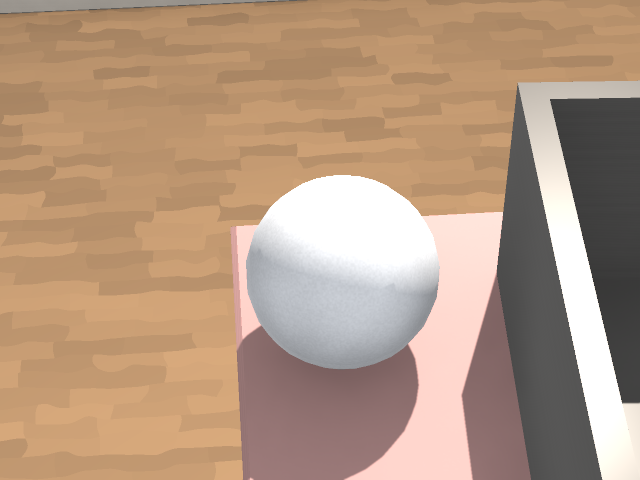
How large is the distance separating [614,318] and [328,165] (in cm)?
131.1

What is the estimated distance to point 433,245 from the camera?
414 mm

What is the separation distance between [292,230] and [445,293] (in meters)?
0.075

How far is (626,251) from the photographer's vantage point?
44.7cm

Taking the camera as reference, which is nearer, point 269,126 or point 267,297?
point 267,297

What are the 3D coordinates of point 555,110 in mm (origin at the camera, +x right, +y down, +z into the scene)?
(67, -37, 410)

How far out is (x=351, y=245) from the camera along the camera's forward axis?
0.395 meters

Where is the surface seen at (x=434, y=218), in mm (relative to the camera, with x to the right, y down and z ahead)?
(38, -7, 483)

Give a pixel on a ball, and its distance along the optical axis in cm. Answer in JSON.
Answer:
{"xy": [342, 272], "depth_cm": 39.3}

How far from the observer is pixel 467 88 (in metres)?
1.863

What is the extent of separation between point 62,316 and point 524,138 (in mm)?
1207

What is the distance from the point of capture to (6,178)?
1.729 metres

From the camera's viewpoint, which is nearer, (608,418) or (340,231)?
(608,418)

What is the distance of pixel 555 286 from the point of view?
0.358m

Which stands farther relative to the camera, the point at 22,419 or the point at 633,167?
the point at 22,419

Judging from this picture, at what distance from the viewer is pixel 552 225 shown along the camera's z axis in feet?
1.204

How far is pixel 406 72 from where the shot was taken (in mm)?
1889

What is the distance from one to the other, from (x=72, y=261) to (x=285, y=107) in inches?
14.60
